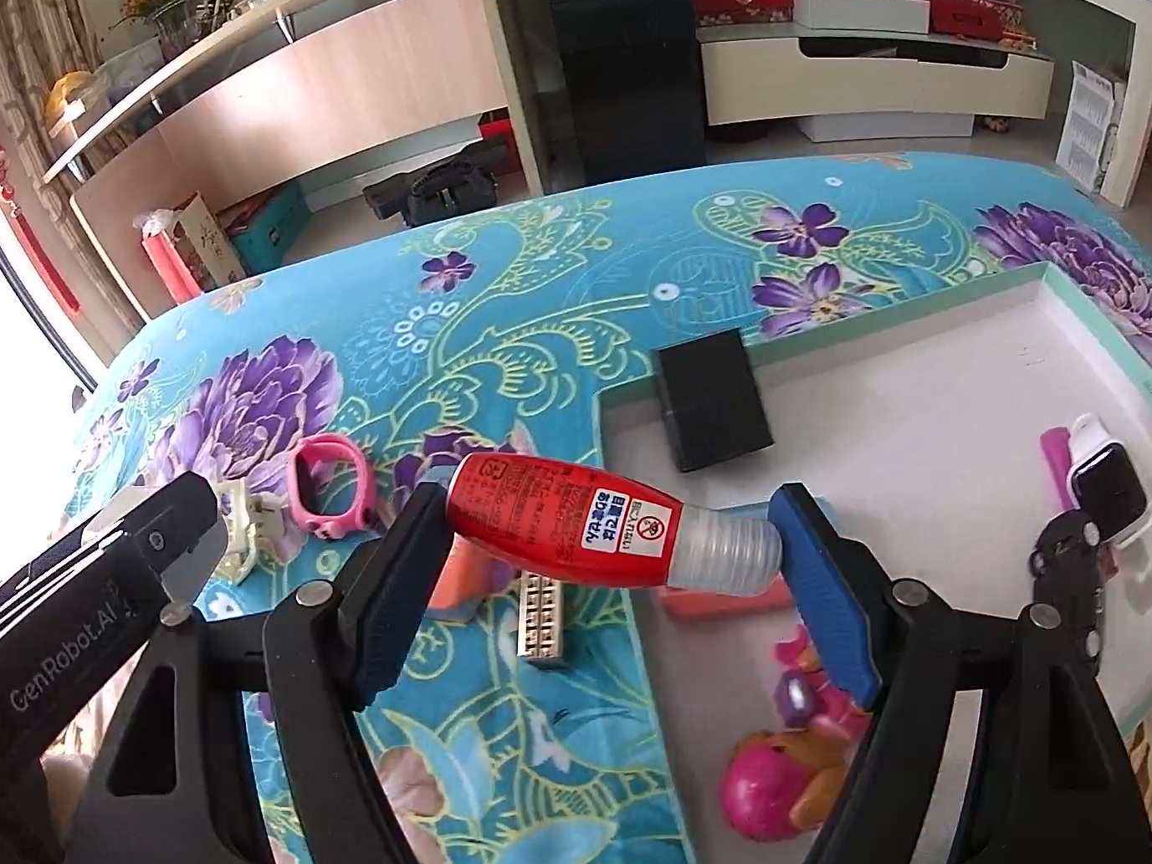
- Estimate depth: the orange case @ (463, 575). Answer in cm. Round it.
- 19 centimetres, roughly.
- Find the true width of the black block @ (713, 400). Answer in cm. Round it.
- Just about 4 centimetres.
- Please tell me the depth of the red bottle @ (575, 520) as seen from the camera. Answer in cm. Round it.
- Roughly 10 centimetres from the viewpoint.
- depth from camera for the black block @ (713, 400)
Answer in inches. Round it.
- It's 8 inches away.
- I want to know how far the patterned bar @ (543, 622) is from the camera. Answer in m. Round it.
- Close to 0.17 metres.
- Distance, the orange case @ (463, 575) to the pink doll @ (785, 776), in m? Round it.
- Roughly 0.14 metres.
